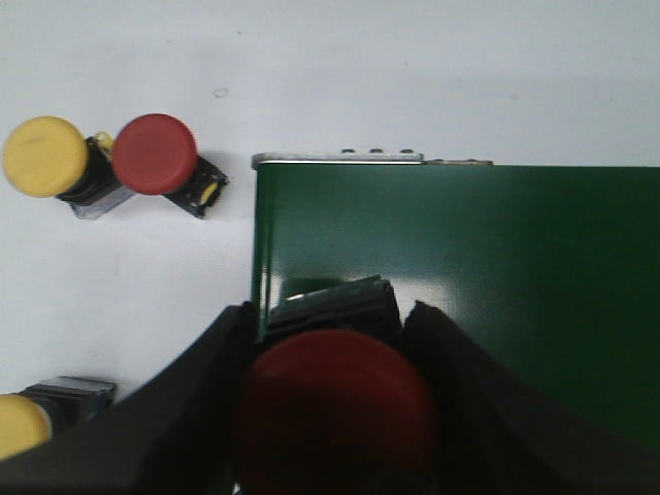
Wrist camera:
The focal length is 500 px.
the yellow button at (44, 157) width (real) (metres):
0.037
